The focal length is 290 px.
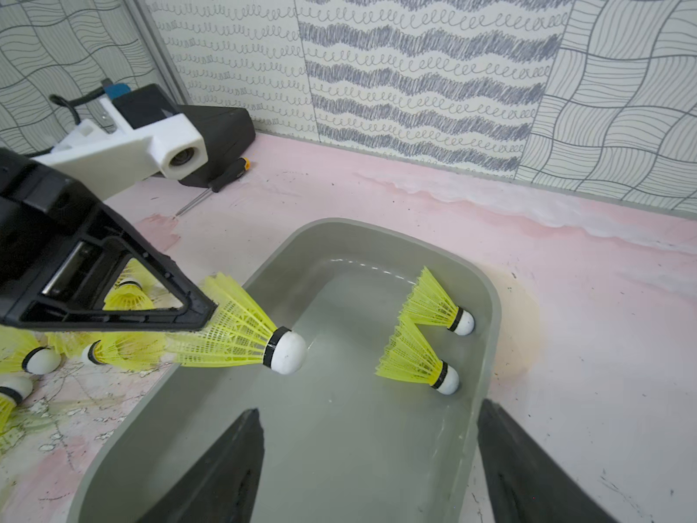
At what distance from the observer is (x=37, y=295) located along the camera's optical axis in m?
0.148

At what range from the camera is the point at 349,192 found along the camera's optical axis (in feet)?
1.685

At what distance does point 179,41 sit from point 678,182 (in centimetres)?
96.5

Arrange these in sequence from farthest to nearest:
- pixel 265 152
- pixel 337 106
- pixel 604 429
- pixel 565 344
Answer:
pixel 265 152, pixel 337 106, pixel 565 344, pixel 604 429

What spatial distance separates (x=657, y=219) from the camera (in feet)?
1.309

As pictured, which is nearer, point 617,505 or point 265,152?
point 617,505

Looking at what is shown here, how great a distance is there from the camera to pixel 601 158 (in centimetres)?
42.7

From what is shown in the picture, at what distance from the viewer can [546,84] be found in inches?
15.69

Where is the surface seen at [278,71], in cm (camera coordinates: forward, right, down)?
(59.4, -14.0, -35.8)

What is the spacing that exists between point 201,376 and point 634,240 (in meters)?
0.567

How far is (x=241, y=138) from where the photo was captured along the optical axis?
614mm

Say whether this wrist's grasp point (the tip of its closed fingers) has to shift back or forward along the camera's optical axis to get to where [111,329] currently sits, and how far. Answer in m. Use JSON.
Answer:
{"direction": "forward", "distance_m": 0.071}

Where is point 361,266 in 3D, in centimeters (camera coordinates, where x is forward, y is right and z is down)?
(39.9, 1.9, 0.5)

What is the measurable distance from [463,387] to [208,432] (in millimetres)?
253

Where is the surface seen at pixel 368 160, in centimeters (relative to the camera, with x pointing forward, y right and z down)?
(57.0, 4.1, -18.5)

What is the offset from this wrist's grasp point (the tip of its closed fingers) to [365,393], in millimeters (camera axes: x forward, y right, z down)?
(205, 11, 77)

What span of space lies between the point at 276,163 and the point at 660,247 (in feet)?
2.086

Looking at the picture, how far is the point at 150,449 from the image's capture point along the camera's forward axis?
272 millimetres

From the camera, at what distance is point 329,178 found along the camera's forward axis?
54.8 cm

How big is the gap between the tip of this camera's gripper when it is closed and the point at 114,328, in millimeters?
150

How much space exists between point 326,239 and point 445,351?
19.6 centimetres

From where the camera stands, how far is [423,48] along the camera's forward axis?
17.44 inches

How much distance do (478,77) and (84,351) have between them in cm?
61.7

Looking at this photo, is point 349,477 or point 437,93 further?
point 437,93

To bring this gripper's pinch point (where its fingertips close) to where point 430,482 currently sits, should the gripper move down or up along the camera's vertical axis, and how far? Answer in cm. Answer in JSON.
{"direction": "down", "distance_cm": 12.6}

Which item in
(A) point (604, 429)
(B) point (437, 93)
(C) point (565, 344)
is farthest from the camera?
(B) point (437, 93)

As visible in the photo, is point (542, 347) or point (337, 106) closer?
point (542, 347)
